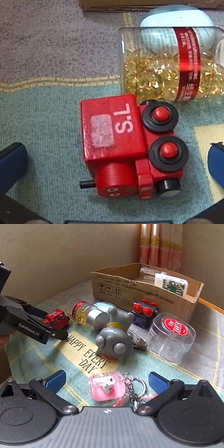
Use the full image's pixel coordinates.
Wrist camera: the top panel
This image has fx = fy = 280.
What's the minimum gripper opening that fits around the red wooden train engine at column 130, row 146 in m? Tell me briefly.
Something like 0.048 m.
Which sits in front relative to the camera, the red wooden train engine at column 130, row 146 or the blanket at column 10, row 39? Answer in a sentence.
That would be the red wooden train engine.
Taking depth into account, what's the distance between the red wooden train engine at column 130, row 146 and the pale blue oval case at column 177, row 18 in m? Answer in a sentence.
My estimate is 0.113 m.
